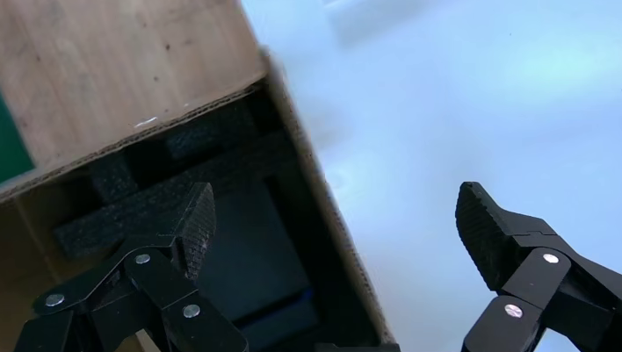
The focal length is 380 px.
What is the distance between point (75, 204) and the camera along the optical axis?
365 millimetres

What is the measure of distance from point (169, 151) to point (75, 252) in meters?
0.125

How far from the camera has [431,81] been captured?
441mm

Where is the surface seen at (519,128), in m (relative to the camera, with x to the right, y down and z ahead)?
(0.256, -0.058, 0.471)

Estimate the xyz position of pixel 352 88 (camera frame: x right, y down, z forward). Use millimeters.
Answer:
(46, -98, 428)

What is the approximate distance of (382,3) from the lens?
1.356 feet

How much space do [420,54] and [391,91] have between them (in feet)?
0.172

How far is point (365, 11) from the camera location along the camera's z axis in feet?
1.353

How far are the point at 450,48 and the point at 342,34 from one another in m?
0.127

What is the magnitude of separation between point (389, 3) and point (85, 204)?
37.7 cm

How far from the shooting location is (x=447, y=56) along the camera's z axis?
43.7 cm

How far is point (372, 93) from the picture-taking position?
43.3 cm

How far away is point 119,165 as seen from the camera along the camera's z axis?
1.112ft

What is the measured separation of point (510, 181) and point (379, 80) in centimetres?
21.6

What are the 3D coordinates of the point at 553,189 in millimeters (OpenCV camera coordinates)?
(313, 17, 496)

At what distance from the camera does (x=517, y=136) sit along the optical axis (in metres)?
0.473

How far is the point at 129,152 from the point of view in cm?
34.6

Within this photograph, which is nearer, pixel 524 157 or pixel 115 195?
pixel 115 195

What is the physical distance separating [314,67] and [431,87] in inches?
5.47
